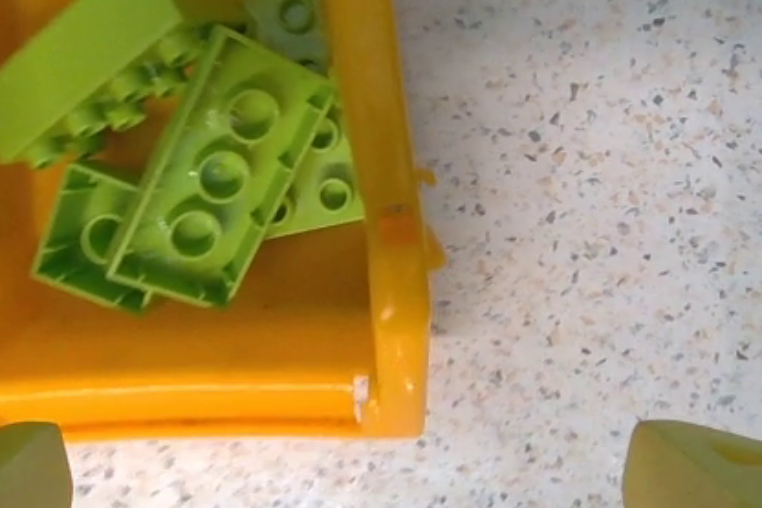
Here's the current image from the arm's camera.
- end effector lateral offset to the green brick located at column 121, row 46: Left by 49 mm
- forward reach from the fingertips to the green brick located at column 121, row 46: 88 mm
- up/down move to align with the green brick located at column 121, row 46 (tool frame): Up by 31 mm
